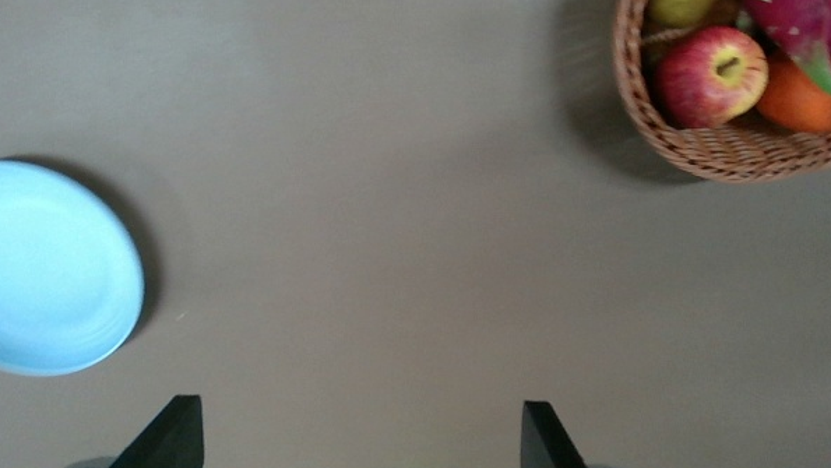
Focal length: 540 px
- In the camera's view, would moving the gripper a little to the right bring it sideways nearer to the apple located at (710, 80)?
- Yes.
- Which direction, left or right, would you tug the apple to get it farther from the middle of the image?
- Right.
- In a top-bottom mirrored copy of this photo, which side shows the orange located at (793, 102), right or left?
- Right.
